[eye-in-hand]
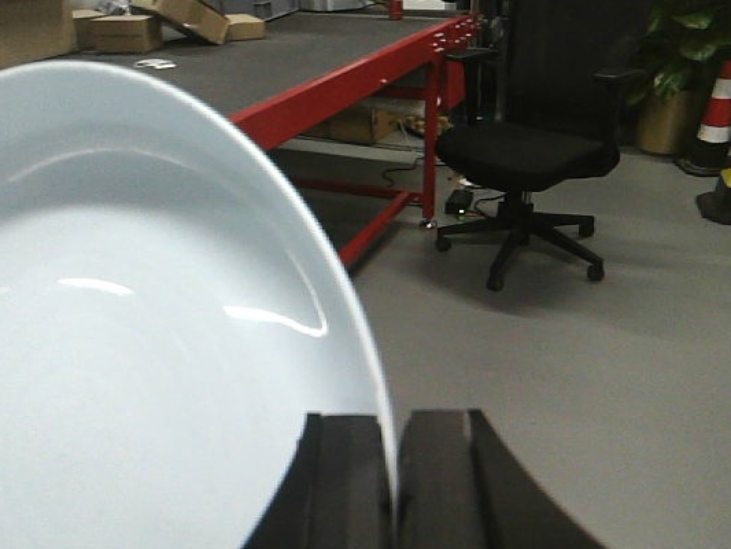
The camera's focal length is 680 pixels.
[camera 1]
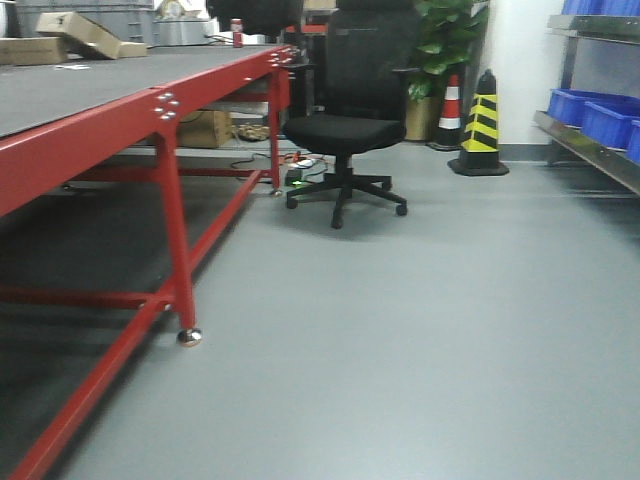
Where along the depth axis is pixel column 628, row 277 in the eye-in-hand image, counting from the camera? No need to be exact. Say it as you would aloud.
eight feet
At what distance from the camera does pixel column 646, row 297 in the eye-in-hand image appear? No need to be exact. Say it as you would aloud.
seven feet
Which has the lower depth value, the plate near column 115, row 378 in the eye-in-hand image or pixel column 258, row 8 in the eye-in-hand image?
the plate near column 115, row 378 in the eye-in-hand image
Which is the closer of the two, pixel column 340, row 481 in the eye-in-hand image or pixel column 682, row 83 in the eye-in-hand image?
pixel column 340, row 481 in the eye-in-hand image
